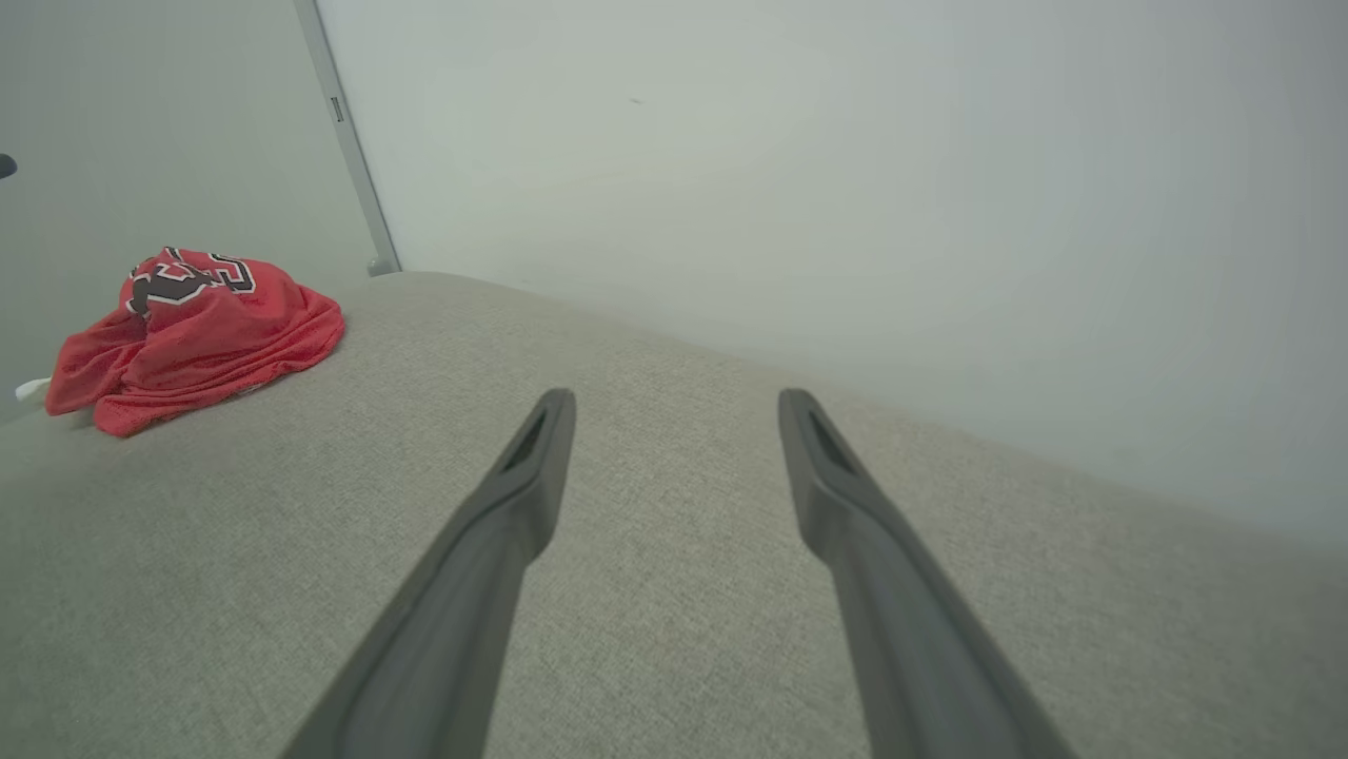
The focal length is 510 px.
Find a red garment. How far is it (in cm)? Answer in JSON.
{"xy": [217, 325], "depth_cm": 34.7}
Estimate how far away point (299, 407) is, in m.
0.347
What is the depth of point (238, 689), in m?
0.191
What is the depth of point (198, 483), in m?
0.287
